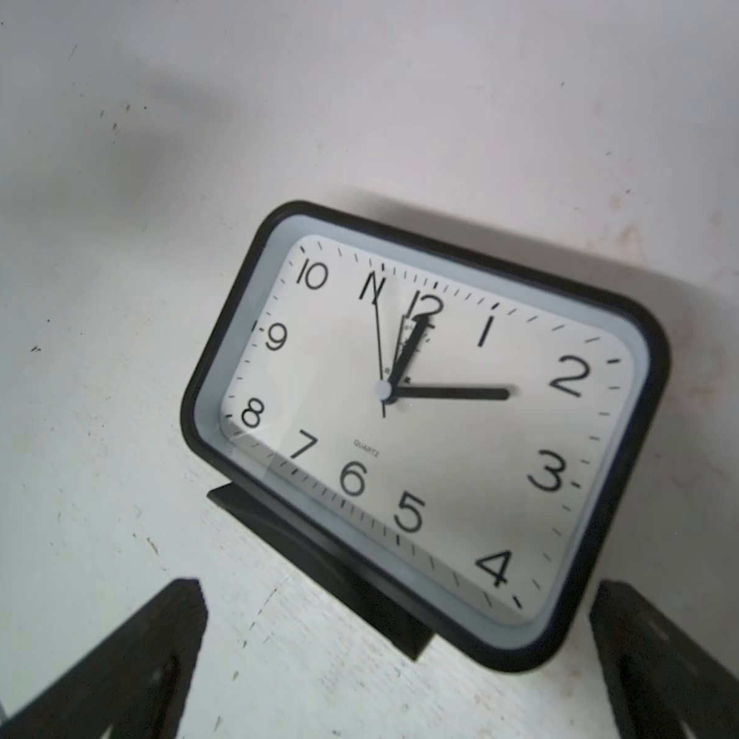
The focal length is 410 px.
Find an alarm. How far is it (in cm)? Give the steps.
Pixel: (425, 391)
Endpoints: (207, 344), (616, 505)
Span in pixels = sqrt((616 - 207)**2 + (505 - 344)**2) = 440 px
True span ~ 14.7 cm
Distance = focal length * true span / span in pixels = 410 * 14.7 / 440 = 13.7 cm
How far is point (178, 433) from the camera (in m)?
0.209
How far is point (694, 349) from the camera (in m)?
0.136
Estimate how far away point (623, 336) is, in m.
0.114
